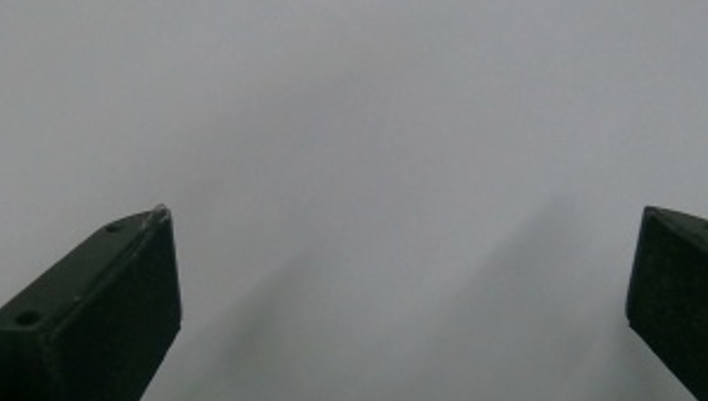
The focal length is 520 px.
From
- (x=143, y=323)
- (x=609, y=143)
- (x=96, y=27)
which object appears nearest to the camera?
(x=143, y=323)

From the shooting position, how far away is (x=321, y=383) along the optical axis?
111 mm

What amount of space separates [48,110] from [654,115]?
0.561 feet

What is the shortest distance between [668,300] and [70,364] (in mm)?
88

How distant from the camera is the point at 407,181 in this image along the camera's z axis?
130mm

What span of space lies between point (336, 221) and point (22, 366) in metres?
0.08

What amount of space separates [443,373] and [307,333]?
1.21 inches

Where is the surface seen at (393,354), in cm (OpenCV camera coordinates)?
(0.8, 3.3, 11.2)

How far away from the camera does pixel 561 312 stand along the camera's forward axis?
11.2cm

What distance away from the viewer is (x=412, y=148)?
135 millimetres

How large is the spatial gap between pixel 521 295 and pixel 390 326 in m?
0.03

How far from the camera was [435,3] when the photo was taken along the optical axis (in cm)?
15.7

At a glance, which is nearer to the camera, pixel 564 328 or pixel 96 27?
pixel 564 328

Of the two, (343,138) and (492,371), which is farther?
(343,138)

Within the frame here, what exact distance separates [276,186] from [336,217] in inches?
0.73

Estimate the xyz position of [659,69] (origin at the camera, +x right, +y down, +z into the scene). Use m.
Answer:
(0.081, -0.035, 0.137)

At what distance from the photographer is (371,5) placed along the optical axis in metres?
0.16

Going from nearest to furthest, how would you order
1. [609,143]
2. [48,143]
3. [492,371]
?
[492,371] < [609,143] < [48,143]

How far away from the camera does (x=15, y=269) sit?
13.2 centimetres

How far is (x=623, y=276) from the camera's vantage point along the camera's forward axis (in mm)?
114

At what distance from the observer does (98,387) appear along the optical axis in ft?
0.22

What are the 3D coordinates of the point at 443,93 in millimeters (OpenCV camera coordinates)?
(24, -29, 141)

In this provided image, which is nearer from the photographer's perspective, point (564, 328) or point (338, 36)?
point (564, 328)
